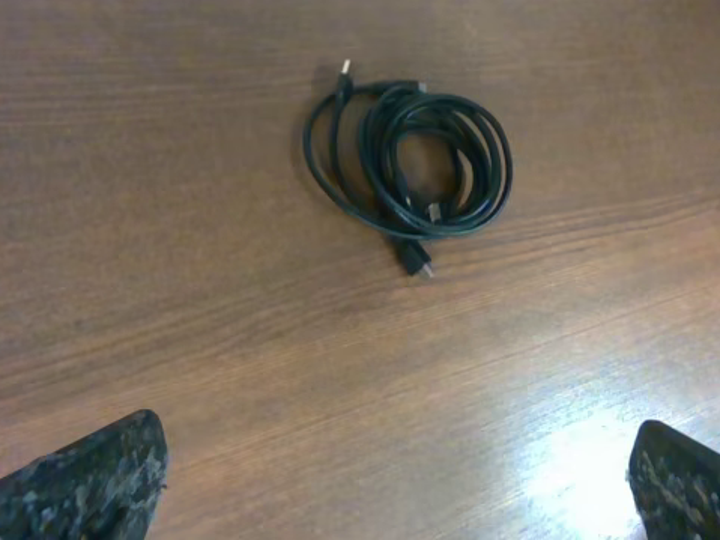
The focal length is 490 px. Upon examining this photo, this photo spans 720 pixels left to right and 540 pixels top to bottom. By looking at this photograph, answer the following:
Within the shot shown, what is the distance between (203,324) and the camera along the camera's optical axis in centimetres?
33.1

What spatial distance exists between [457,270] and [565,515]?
0.693ft

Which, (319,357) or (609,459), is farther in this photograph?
(609,459)

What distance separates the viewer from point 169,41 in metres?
0.365

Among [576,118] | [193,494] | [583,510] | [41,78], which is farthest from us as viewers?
[576,118]

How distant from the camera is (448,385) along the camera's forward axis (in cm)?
36.5

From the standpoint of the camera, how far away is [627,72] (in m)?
0.488

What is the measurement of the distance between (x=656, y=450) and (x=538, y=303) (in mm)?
330

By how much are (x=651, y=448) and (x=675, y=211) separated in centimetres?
47.3

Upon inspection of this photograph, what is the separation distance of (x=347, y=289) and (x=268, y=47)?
0.198m

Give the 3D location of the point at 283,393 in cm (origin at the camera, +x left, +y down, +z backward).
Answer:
(5.0, 8.3, -33.4)

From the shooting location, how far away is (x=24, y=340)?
0.997 feet

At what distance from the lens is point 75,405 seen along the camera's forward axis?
303 mm

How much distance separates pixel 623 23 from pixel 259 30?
15.37 inches

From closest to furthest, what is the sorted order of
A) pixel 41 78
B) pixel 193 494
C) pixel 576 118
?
1. pixel 193 494
2. pixel 41 78
3. pixel 576 118

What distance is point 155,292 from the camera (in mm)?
327

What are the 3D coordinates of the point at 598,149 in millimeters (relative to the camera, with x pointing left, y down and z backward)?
(-234, -118, -454)

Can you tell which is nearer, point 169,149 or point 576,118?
point 169,149

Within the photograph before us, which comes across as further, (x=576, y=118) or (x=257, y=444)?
(x=576, y=118)

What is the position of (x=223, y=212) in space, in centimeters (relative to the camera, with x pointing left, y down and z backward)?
(9.4, -4.0, -34.9)

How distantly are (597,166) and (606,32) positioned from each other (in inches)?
6.35

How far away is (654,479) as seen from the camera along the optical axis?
0.085m

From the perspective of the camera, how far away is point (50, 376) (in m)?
0.303
